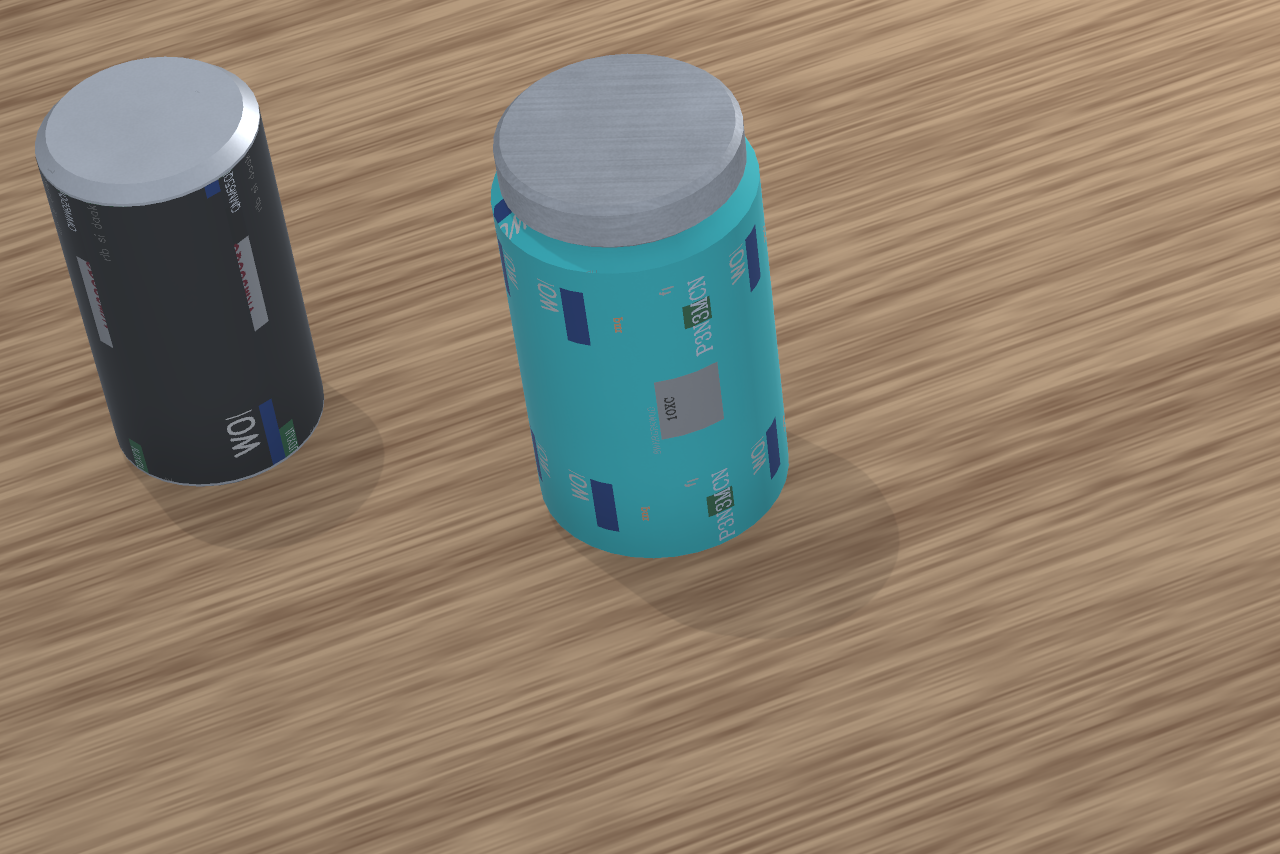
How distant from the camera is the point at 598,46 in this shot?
3.970 feet

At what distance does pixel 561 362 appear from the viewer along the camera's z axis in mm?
977

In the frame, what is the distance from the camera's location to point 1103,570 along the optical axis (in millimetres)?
1008

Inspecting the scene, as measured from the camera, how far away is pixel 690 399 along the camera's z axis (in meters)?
0.98

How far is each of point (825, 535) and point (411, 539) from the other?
4.91 inches

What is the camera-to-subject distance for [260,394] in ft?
3.44

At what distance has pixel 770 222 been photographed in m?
1.13

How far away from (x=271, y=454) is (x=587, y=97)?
0.17 meters

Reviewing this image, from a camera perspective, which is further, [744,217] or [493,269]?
[493,269]

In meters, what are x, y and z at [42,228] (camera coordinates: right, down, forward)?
(-0.201, -0.067, 1.170)

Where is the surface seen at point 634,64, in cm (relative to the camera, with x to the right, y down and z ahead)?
(-0.2, -10.2, 97.7)

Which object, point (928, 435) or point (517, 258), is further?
point (928, 435)

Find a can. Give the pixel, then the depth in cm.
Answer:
(182, 269), 100.6 cm

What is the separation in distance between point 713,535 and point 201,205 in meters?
0.18

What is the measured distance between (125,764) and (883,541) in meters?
0.23

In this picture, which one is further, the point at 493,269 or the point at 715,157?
the point at 493,269

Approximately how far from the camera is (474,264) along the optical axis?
113.4 cm

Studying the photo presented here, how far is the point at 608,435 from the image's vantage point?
98.9 centimetres
